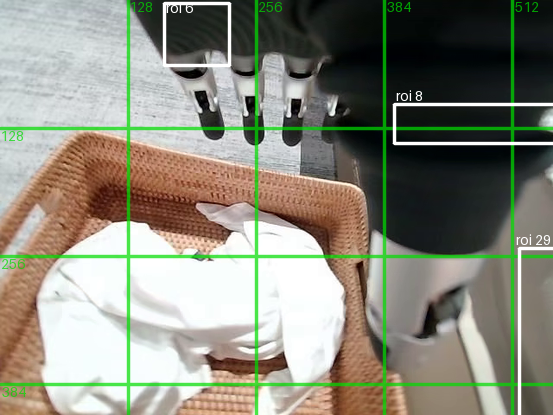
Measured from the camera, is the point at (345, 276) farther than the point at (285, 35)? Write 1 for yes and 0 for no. 1
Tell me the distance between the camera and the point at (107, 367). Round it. The point at (107, 367) sits about 27cm away.
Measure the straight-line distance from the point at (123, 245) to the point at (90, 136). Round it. Estimated: 14cm.
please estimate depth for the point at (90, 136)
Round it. 34cm, roughly.
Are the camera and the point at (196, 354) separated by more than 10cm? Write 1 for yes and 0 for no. 1
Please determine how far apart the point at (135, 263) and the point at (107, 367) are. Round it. approx 11cm
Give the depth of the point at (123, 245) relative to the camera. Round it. 34cm or so.
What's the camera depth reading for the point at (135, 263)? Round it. About 32cm from the camera.
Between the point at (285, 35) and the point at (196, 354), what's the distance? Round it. They're about 32cm apart.
